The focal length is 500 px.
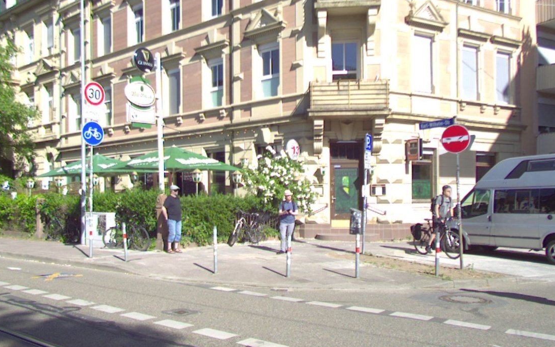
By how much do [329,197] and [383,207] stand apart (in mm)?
1909

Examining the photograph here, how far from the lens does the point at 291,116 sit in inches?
720

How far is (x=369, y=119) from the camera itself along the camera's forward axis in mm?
17738

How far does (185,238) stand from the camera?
47.0 ft

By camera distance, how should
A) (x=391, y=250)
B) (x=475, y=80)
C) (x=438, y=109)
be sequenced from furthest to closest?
(x=475, y=80) → (x=438, y=109) → (x=391, y=250)

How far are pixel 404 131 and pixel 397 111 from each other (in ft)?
2.35

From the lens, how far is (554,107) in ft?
76.6

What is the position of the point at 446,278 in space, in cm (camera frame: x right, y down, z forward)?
(342, 208, 1048)

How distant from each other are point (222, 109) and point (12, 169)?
1835 centimetres

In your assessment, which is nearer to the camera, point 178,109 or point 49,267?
point 49,267

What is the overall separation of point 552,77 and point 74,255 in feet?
65.6

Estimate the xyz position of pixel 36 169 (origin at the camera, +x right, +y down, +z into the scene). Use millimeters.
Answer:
(-14765, -210, 29817)

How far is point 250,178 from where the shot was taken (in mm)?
16981

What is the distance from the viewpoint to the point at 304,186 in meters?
17.0

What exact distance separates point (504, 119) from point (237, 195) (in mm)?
11934

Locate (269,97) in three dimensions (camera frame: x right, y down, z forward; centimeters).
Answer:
(-34, -281, 1942)

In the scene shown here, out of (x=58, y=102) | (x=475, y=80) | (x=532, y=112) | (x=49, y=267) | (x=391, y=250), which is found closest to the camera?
(x=49, y=267)

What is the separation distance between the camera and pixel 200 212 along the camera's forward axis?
48.4 feet

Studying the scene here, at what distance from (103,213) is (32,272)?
4570 millimetres

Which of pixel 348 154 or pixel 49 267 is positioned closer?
pixel 49 267

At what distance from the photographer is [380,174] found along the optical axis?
1783 cm

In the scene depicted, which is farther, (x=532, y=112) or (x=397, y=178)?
(x=532, y=112)

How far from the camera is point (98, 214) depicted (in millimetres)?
15420
